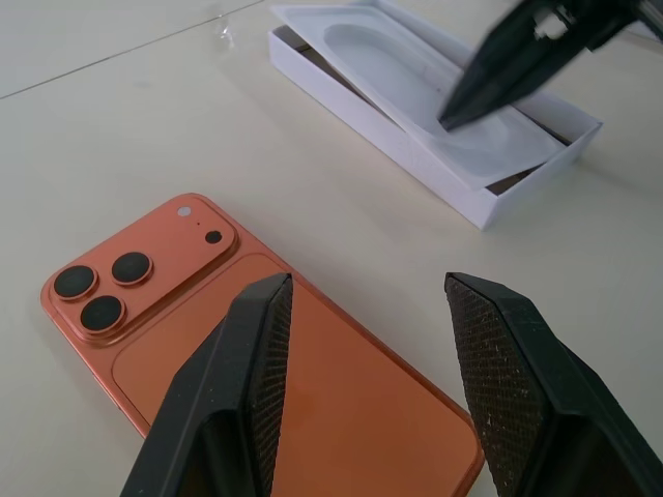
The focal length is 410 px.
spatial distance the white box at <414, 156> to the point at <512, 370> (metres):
0.15
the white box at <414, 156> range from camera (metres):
0.20
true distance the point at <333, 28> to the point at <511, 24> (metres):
0.12
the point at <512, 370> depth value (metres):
0.07
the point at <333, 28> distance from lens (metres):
0.25
